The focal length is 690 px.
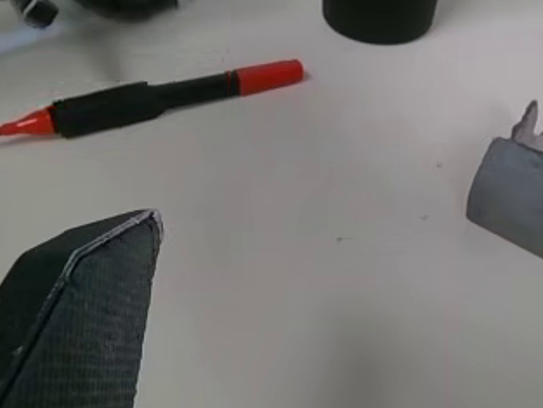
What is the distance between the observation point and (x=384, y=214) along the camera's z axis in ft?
0.81

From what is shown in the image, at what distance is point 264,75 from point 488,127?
3.95 inches

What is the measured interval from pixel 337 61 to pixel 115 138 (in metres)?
0.11

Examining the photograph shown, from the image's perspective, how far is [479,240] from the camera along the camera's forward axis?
23.6 cm

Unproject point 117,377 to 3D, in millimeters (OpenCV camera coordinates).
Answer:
(-18, 21, 84)

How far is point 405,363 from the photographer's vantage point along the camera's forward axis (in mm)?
199

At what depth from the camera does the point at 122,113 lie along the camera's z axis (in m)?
0.28

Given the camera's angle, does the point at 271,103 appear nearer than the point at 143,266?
No

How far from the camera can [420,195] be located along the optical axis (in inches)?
10.02

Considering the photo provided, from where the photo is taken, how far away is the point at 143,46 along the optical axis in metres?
0.34

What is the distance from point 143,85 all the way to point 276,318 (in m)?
0.13

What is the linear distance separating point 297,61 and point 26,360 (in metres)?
0.26

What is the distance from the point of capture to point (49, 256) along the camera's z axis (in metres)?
0.08

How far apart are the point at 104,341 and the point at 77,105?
0.697 ft

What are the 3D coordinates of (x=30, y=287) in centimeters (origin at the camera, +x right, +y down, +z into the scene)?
(-2.4, 0.8, 7.2)

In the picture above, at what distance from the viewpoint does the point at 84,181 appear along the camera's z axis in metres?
0.26

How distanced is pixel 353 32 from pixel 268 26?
1.74 inches

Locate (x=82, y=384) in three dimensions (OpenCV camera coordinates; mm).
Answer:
(-20, 19, 74)

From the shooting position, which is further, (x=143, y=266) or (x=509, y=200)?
(x=509, y=200)

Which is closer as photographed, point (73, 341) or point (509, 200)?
point (73, 341)

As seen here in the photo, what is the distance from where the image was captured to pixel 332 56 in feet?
1.09
